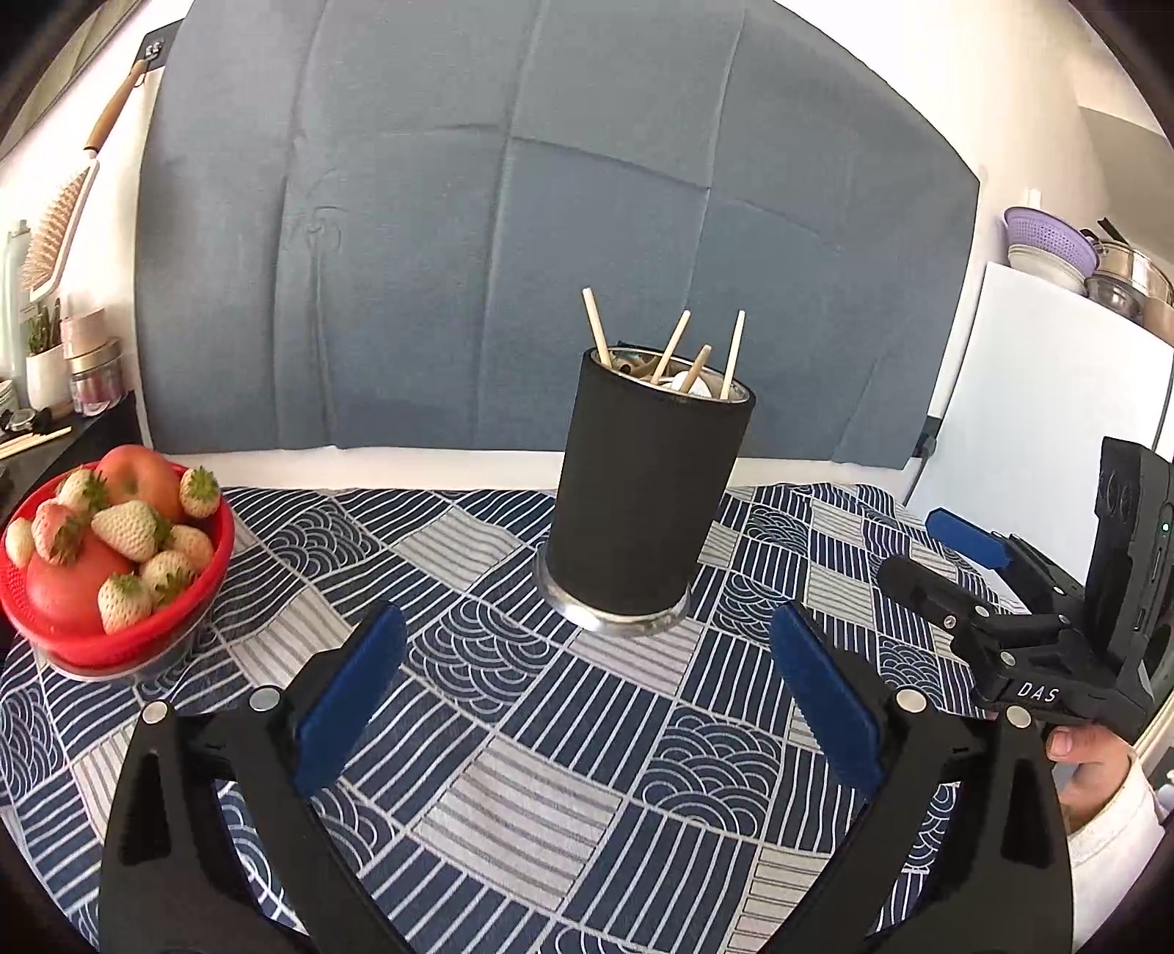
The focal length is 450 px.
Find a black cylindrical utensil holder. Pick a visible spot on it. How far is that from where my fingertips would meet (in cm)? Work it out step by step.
Where the fingertips would meet: pixel (584, 595), depth ≈ 13.1 cm
Black cylindrical utensil holder: pixel (646, 508), depth ≈ 24.6 cm
Ahead = object depth - fingertip depth = 24.6 - 13.1 = 11.5 cm
Right of the fingertips ≈ 3.3 cm
Down from the fingertips ≈ -1.8 cm
Distance = √(ahead² + right² + down²) = √(11.5² + 3.3² + (-1.8)²) = 12.1 cm
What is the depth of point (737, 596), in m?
0.34
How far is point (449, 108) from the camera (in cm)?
26.7
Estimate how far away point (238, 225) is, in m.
0.26
